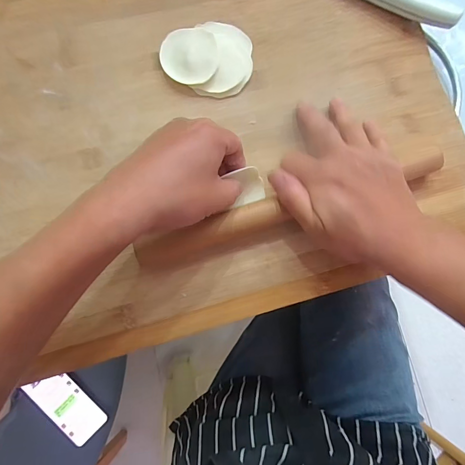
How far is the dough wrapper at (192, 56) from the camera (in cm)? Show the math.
Endpoints: (159, 56), (219, 56)
Real span ≈ 6.1 cm
Span in the image = 219 − 159 = 60 px
Focal length ≈ 320 px
Depth = focal length × real span / span in the image = 320 × 6.1 / 60 = 32.5 cm
